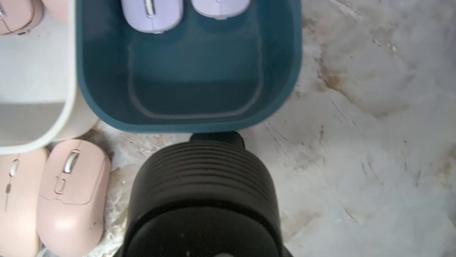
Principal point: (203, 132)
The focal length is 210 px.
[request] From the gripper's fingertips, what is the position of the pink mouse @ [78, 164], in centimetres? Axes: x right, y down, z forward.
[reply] (-11.4, -2.2, 10.2)
